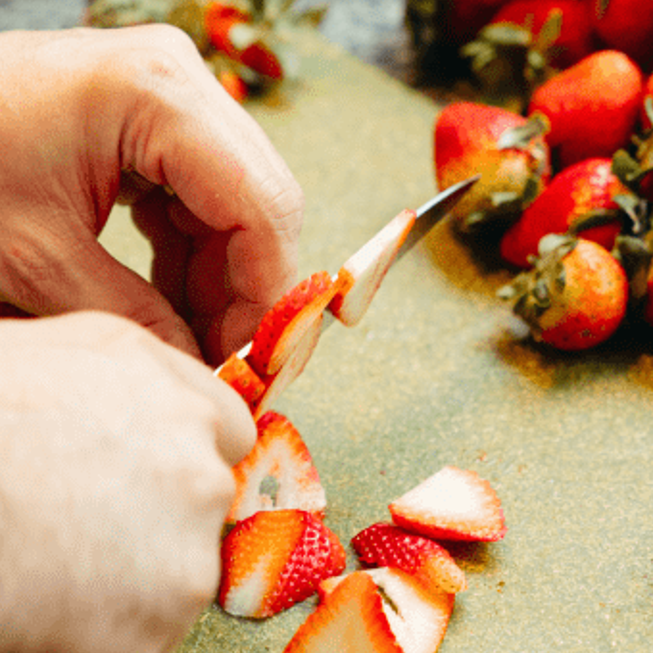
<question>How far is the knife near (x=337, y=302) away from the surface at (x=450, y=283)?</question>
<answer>8.5 cm</answer>
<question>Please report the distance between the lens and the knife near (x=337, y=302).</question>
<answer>52.6 cm</answer>
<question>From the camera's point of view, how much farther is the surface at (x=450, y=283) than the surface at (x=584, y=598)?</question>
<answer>10.6 cm</answer>
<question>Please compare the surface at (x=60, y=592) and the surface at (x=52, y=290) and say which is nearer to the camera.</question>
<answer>The surface at (x=60, y=592)</answer>
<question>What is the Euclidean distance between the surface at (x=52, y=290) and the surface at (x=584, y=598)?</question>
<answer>16.9 cm</answer>
